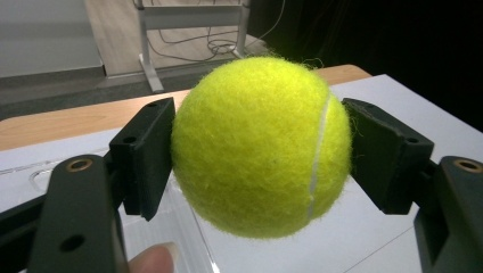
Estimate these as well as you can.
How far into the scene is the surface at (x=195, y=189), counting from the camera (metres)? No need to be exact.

0.07 metres

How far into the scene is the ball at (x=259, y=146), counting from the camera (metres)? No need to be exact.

0.06 metres

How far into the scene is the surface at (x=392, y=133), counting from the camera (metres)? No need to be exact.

0.08 metres

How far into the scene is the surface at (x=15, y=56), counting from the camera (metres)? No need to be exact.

1.42 metres

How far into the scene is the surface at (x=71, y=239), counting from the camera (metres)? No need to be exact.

0.05 metres

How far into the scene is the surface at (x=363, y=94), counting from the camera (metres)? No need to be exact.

0.55 metres

